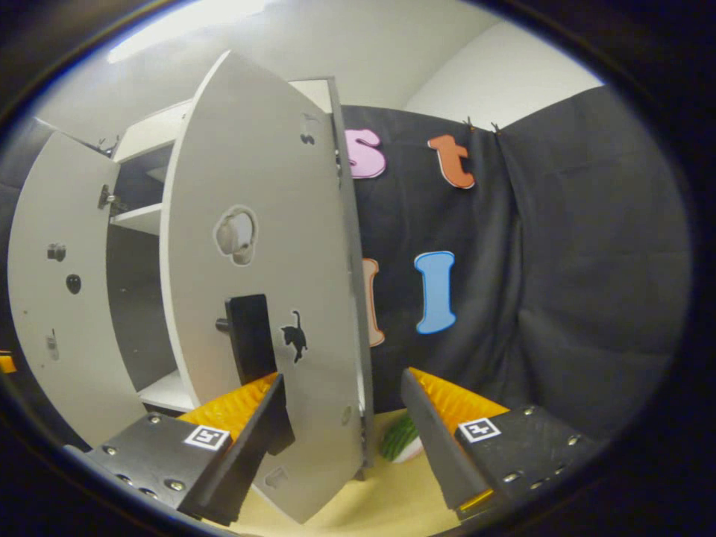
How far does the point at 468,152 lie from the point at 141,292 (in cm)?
126.2

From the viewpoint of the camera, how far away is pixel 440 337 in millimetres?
771

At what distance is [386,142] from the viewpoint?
75.4 cm

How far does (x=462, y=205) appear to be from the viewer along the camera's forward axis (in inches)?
31.74

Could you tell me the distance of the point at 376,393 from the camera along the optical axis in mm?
734

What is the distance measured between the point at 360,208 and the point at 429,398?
0.686 m

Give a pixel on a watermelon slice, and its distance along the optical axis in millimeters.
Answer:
(400, 441), 463 millimeters

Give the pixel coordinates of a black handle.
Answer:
[250, 347]

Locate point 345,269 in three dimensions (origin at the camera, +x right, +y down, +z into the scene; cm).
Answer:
(-1.7, 0.2, 33.8)

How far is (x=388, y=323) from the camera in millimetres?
741

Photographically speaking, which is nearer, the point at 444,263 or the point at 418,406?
the point at 418,406

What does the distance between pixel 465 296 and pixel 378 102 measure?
2.231 metres

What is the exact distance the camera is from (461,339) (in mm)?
783

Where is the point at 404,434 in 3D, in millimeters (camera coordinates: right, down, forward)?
(135, 487, 475)

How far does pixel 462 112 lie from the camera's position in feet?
3.808

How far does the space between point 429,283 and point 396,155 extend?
51.9 centimetres

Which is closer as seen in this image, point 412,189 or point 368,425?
point 368,425

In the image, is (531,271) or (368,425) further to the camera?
(531,271)

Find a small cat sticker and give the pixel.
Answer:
(294, 337)

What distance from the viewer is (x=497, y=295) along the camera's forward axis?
80.6 cm
